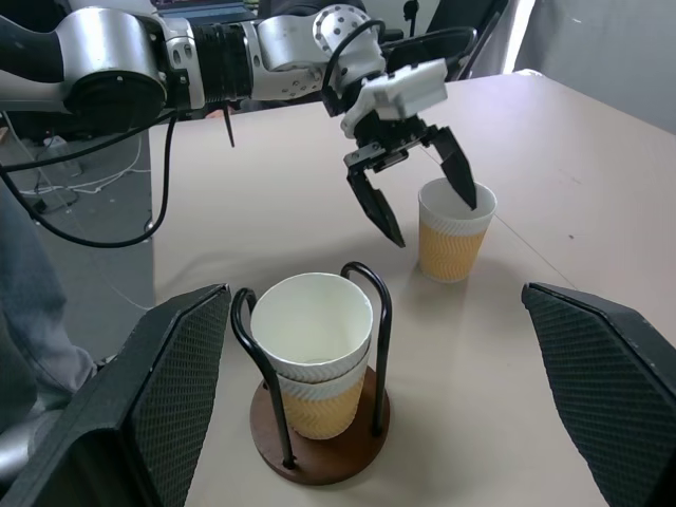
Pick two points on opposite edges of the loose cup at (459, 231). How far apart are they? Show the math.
True size: about 5.9 cm
Edges: (418, 225), (484, 236)
Size in pixels = sqrt((484 - 418)^2 + (236 - 225)^2) = 67 px
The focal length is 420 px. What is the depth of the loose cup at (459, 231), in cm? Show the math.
Depth = focal length * true size / size in pixels = 420 * 5.9 / 67 = 37.0 cm
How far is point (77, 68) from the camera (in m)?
0.268
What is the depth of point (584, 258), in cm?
43.0
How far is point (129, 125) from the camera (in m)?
0.307
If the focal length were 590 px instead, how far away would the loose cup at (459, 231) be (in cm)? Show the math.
Depth = focal length * true size / size in pixels = 590 * 5.9 / 67 = 52.0 cm
